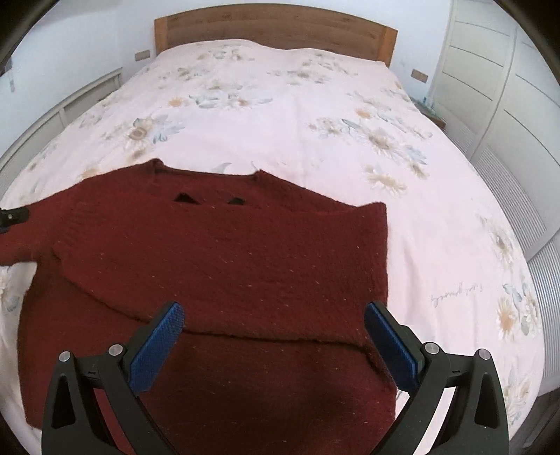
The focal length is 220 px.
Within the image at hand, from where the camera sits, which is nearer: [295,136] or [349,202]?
[349,202]

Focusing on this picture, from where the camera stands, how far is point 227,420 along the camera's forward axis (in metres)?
0.129

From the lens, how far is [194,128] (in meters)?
0.388

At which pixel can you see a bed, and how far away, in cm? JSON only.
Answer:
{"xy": [298, 116], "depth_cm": 44.4}

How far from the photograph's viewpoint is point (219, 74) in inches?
26.60

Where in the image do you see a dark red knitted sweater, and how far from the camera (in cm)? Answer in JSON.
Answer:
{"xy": [224, 265], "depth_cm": 20.9}

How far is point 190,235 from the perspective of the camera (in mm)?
228

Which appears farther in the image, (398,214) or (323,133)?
(323,133)

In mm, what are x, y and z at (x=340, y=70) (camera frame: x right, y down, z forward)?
(328, -865, 818)

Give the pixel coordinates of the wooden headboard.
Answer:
(276,27)

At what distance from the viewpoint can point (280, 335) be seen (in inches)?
6.87

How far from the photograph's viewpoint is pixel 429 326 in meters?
0.188

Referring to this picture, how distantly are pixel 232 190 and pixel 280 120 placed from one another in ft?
0.838

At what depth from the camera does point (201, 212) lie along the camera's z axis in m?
0.243

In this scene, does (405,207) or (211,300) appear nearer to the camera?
(211,300)

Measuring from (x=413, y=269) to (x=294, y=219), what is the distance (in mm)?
163

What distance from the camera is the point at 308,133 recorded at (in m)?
0.393

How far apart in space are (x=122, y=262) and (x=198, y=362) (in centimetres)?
14.2

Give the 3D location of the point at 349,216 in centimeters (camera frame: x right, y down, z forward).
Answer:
(8.7, -2.6, 24.2)

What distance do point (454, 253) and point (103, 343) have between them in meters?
0.476
